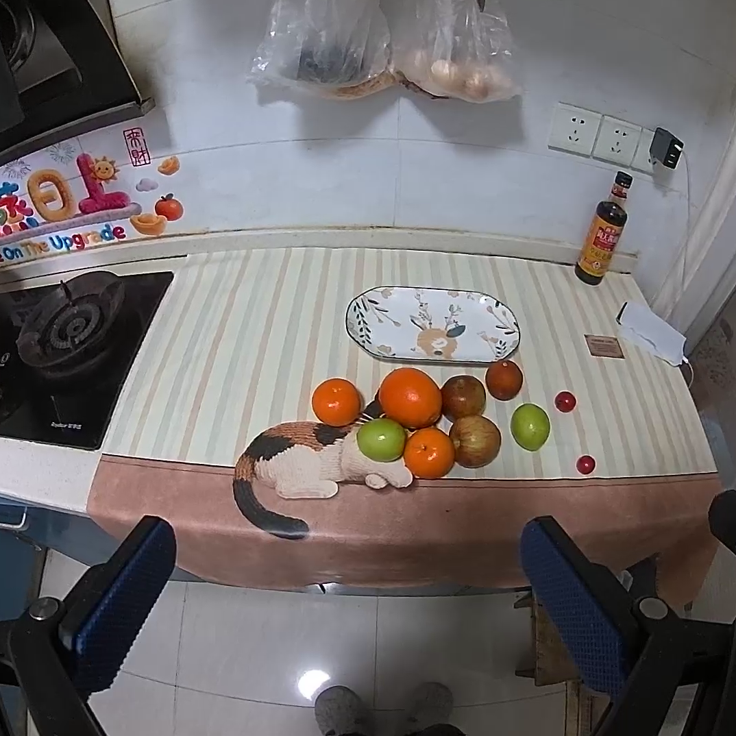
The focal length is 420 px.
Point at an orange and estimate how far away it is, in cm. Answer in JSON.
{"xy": [410, 395], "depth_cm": 52.6}
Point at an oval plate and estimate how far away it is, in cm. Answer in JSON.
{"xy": [395, 321], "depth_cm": 67.7}
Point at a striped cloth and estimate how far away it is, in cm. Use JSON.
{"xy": [246, 334], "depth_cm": 68.1}
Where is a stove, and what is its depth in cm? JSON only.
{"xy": [40, 371], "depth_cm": 63.8}
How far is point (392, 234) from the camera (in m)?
0.774
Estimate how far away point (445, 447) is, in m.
0.500
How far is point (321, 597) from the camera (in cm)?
114.0
